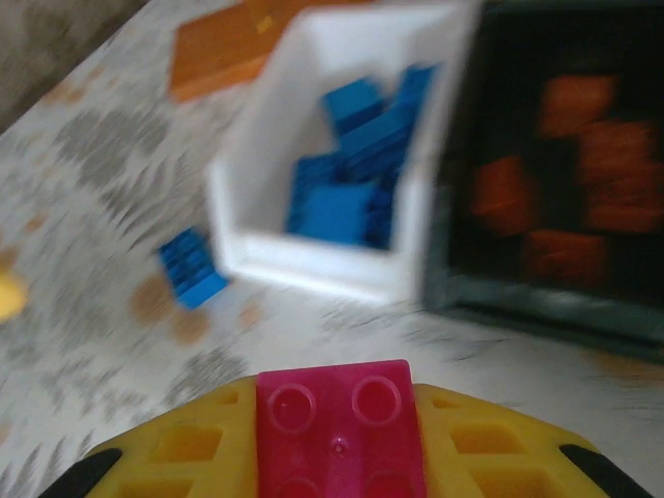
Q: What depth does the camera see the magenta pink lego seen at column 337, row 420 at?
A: Depth: 7.5 cm.
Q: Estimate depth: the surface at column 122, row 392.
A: It's 25.7 cm away.
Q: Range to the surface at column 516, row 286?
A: The surface at column 516, row 286 sits about 18.2 cm away.
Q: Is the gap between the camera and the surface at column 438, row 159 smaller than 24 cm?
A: yes
